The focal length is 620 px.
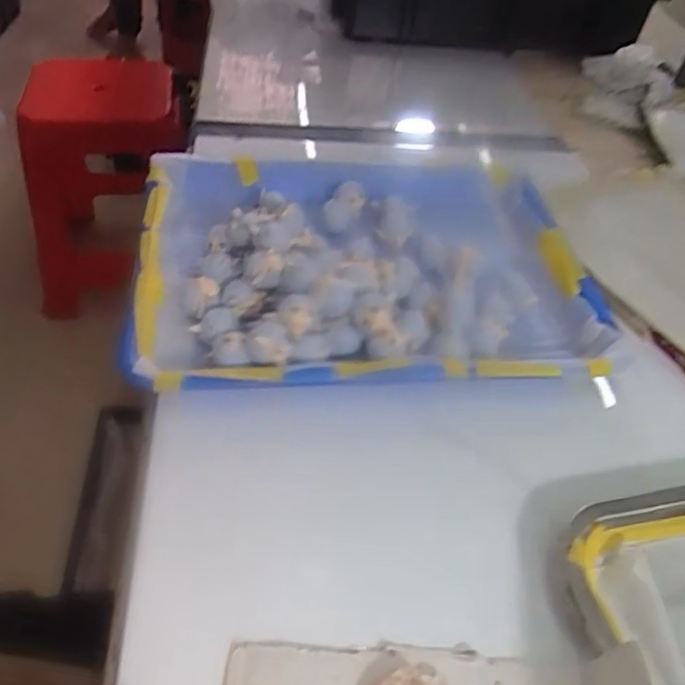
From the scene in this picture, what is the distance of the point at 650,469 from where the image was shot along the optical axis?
0.39 meters

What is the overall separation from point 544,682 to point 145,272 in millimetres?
348

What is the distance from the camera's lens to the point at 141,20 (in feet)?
8.17

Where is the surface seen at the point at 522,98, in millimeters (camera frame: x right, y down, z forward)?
(298, -404, 1026)

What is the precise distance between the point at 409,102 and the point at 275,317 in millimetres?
913

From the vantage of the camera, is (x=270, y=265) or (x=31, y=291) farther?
(x=31, y=291)

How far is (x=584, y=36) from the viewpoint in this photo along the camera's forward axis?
0.88 metres

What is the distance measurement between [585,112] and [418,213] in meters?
0.47

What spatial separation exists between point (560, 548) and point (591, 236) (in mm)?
297

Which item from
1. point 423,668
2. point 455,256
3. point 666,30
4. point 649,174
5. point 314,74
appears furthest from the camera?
point 314,74

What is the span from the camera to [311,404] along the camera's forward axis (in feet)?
1.33

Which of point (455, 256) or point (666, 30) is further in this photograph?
point (666, 30)

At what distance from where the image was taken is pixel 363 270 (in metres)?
0.42

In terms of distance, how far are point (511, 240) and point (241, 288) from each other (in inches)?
8.97

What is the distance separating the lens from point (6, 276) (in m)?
1.89

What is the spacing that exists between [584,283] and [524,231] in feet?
0.25

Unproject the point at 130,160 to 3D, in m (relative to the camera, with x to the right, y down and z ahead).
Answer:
(-0.504, -0.433, 1.478)

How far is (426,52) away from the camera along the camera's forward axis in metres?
0.95

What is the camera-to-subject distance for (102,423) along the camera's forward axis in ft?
3.89

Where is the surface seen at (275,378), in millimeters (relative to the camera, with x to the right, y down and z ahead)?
(-41, 22, 380)

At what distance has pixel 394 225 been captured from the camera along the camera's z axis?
1.656 ft

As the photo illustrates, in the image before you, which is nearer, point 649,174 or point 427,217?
point 427,217

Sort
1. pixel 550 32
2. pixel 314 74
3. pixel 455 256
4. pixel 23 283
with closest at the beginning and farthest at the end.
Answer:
1. pixel 455 256
2. pixel 550 32
3. pixel 314 74
4. pixel 23 283
